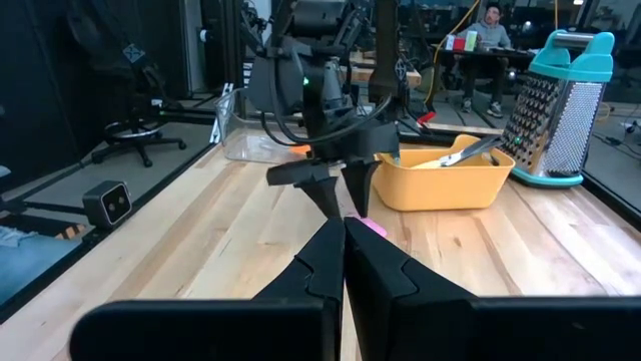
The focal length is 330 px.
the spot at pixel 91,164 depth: 263.0 centimetres
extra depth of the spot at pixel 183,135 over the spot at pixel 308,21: 284.2 centimetres
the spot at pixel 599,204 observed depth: 52.9 centimetres
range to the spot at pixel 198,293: 33.1 centimetres
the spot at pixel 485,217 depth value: 48.4 centimetres
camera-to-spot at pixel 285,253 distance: 39.3 centimetres
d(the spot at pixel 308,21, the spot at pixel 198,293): 29.3 centimetres
